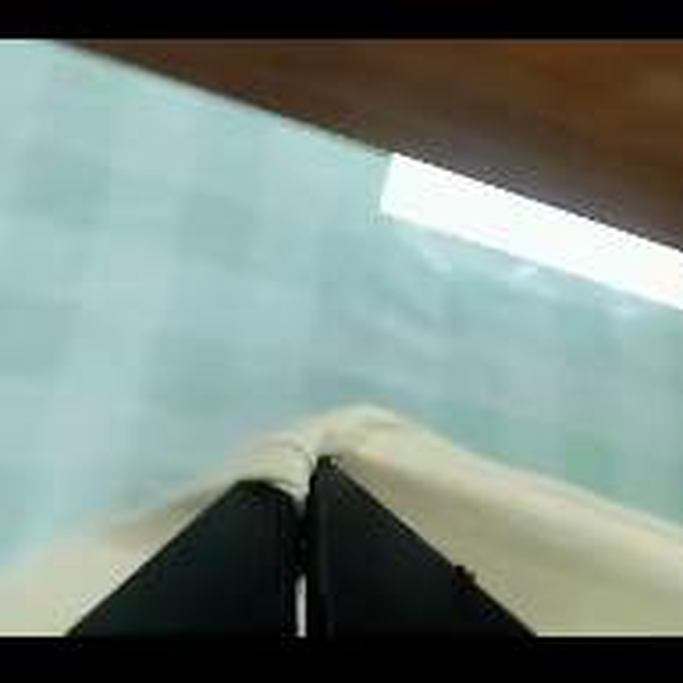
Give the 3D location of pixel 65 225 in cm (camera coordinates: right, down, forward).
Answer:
(-12.4, -5.2, 38.1)

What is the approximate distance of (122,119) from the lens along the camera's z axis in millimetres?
407

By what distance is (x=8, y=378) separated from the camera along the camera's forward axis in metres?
0.35

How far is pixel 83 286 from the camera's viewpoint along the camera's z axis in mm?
377

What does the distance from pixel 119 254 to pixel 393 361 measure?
14.3 cm

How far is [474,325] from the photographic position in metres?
0.46

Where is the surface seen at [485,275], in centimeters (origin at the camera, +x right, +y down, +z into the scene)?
(7.8, -3.6, 46.7)

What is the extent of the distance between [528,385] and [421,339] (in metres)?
0.07

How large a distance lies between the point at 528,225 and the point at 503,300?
0.05 m

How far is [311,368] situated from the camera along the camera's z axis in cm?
41.0

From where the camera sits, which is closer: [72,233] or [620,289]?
[72,233]

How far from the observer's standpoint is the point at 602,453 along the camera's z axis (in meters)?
0.46

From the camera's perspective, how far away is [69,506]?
1.145 ft

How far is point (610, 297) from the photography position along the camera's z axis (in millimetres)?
498

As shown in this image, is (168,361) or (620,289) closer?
(168,361)

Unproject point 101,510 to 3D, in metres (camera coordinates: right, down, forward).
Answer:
(-0.100, 0.071, 0.354)

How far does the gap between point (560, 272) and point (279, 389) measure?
18.7 centimetres

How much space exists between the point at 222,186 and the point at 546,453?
0.706 feet

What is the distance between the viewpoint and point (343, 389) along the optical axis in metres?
0.41

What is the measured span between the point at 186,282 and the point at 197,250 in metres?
0.02
